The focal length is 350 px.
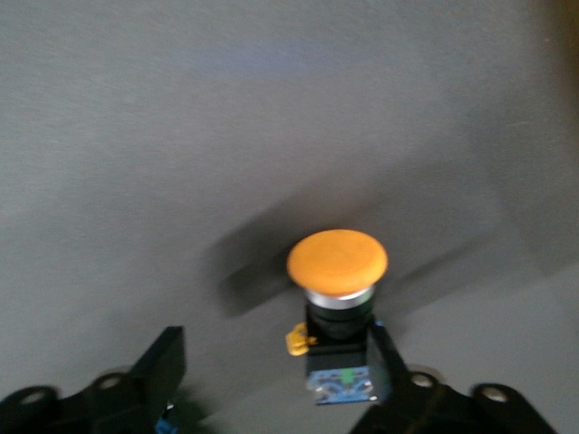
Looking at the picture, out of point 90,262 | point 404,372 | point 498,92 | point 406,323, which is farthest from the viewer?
point 406,323

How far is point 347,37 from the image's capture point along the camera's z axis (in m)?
0.126

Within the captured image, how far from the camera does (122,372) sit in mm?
115

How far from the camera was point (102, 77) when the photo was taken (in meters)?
0.128

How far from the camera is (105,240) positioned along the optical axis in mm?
155

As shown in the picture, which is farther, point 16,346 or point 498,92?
point 16,346

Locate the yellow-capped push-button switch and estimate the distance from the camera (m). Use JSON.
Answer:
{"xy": [337, 280], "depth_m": 0.133}

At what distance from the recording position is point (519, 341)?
189 mm

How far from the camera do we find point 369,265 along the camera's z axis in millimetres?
135

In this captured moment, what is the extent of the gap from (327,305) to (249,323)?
0.054m

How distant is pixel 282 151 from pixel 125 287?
0.326 ft

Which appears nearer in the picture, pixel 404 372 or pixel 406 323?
pixel 404 372

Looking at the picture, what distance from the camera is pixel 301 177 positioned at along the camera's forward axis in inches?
5.77

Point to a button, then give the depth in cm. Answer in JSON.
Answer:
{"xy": [337, 259], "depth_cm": 13.9}

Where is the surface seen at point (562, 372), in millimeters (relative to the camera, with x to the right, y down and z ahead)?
(156, 89, 200)

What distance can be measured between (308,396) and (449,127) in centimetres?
16.1

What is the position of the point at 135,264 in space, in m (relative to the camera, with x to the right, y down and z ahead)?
(-0.072, 0.021, 0.160)

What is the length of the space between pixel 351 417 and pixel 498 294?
0.111m

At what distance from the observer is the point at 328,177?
0.147 m
